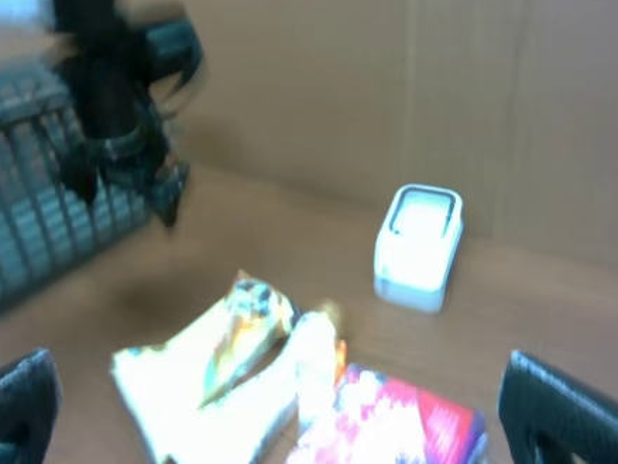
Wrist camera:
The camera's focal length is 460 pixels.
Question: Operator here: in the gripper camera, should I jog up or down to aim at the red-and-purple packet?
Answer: It has to go down to point at the red-and-purple packet.

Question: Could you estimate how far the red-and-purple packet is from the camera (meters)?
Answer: Depth: 0.369 metres.

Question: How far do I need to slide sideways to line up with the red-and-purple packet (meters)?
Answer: Around 0.092 metres to the right.

